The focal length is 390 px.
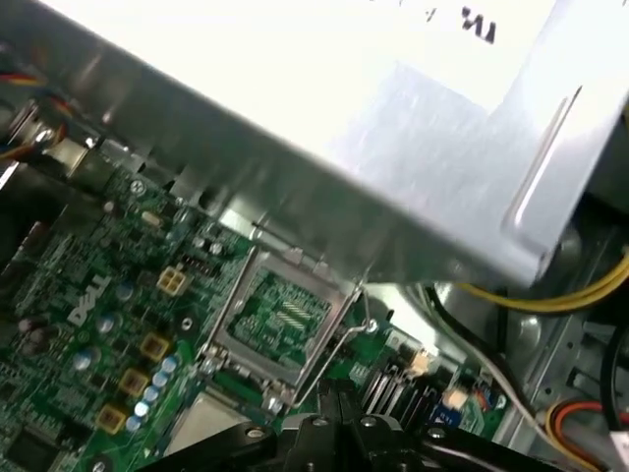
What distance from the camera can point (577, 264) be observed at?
0.210m

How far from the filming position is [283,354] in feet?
0.612

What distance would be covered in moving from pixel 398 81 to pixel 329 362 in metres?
0.156

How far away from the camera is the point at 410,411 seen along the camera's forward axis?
18.1 centimetres

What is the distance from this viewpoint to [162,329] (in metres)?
0.185

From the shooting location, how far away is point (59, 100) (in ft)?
0.436

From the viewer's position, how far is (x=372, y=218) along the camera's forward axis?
2.52 inches

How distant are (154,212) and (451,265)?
16.4cm

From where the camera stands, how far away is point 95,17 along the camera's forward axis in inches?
2.08

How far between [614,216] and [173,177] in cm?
23.3

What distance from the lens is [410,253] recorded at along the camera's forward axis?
0.236ft

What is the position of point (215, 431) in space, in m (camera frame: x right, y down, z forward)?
(-0.045, 0.086, 0.174)

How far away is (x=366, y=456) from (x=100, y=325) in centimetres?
14.8

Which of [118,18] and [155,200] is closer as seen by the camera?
[118,18]

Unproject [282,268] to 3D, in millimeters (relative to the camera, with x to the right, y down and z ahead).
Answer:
(-16, 14, 191)

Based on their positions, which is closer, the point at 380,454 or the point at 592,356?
the point at 380,454

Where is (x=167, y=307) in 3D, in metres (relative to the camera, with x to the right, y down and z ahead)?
(-0.071, 0.032, 0.186)

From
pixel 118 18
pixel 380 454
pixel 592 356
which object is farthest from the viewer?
pixel 592 356

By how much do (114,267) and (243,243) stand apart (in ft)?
0.207

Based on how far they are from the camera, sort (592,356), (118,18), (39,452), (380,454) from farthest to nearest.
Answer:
(592,356) > (39,452) > (380,454) > (118,18)

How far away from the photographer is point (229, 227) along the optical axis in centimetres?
19.2

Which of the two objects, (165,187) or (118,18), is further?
(165,187)

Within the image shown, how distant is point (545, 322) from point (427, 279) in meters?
0.157
